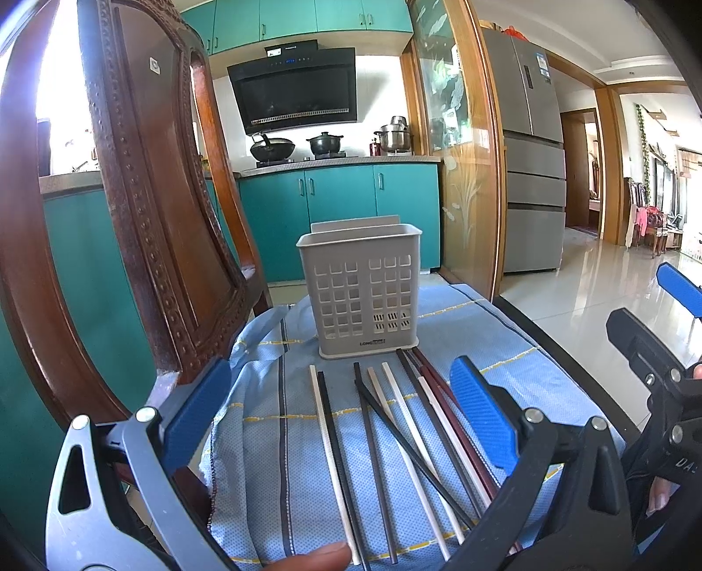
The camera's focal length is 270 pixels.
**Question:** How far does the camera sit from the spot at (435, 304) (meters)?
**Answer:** 0.461 meters

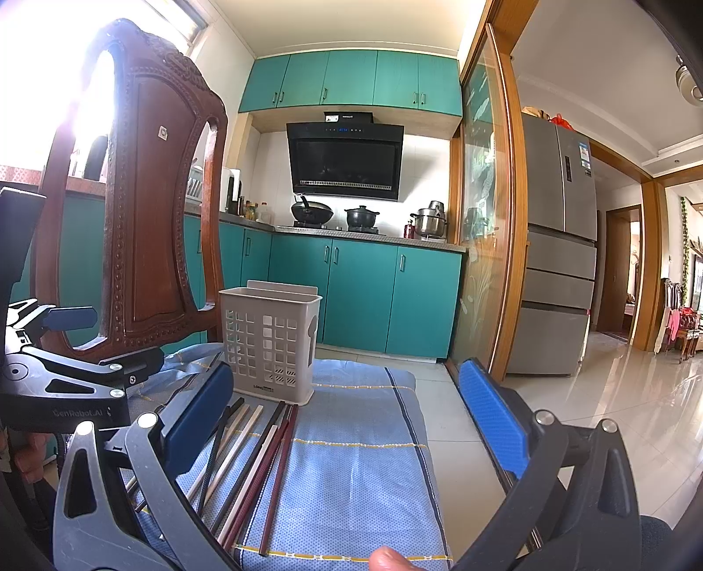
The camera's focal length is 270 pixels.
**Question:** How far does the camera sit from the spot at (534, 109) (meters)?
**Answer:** 1.415 meters

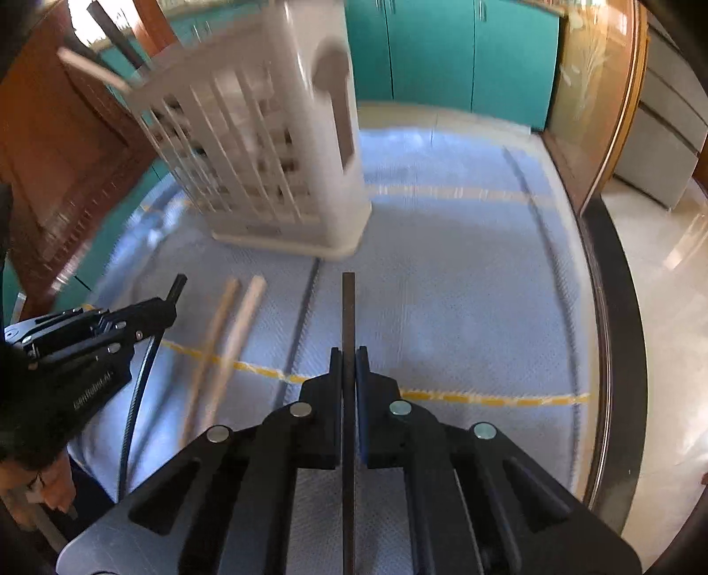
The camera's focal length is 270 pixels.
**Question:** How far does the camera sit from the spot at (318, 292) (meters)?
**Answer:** 0.169 meters

